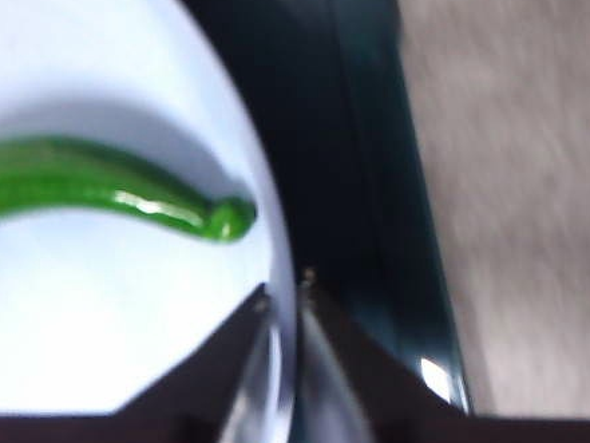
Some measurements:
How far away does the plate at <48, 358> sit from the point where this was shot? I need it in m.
~0.176 m.
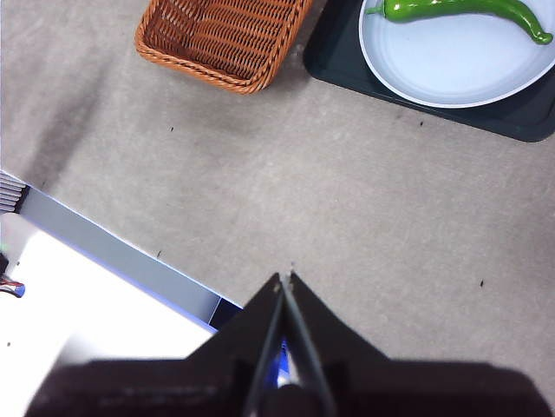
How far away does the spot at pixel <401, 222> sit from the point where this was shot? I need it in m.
~0.383 m.
